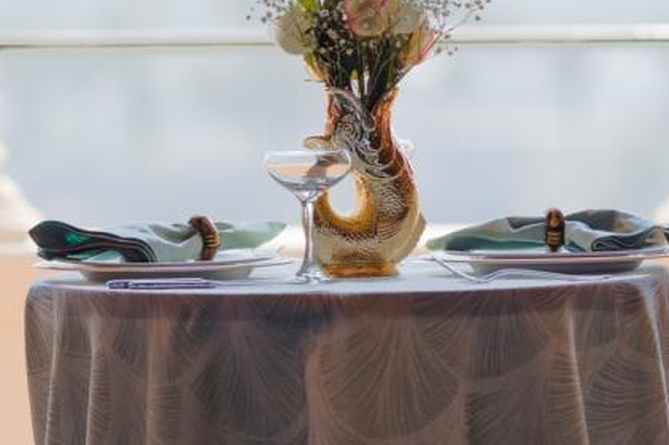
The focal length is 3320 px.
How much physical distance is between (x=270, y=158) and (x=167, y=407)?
2.10 ft

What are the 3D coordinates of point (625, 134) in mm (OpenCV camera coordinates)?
(833, -252, 9484)

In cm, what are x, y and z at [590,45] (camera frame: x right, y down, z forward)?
(70, -49, 910)

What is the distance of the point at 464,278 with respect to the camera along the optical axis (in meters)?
3.97

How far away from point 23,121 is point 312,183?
5507 mm

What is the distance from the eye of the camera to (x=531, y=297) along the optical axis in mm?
3551

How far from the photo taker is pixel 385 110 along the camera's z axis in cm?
424

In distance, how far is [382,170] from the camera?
4.23 m

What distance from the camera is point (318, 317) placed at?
348 cm

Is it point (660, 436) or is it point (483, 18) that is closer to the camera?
point (660, 436)

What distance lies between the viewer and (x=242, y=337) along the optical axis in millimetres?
3538

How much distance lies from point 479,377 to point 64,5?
6.12m

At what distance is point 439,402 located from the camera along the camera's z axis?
3.48 metres

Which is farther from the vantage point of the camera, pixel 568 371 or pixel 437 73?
pixel 437 73

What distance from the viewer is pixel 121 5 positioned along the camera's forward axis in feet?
31.2

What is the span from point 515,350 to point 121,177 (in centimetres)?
624

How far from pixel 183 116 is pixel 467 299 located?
6.12 meters

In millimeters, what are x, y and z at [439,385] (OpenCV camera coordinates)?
(110, 171, 3488)

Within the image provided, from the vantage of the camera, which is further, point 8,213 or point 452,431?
point 8,213

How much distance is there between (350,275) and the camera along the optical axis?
164 inches

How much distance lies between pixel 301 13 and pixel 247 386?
78cm
